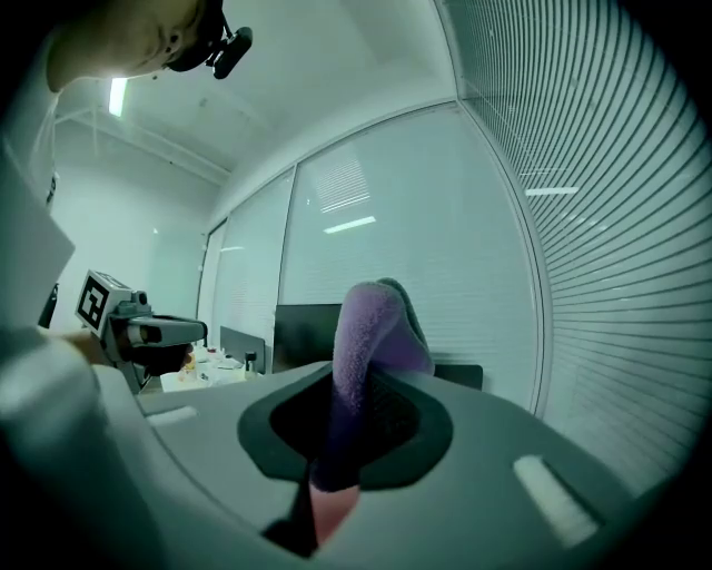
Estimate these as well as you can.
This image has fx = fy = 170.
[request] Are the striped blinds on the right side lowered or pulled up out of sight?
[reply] Lowered
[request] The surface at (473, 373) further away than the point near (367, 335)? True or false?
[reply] True.
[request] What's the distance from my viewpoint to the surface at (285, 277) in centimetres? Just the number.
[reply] 107.5
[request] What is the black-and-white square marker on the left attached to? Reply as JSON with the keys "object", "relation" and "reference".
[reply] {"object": "black-and-white square marker", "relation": "on", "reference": "handheld device with a grey and black body"}
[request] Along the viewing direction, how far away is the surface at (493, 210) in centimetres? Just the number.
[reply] 56.6
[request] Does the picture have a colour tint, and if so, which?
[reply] Yes, a greenish teal tint
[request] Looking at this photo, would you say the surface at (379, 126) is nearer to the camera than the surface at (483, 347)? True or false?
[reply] False.
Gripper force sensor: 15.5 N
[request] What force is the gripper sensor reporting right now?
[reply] 15.5 N
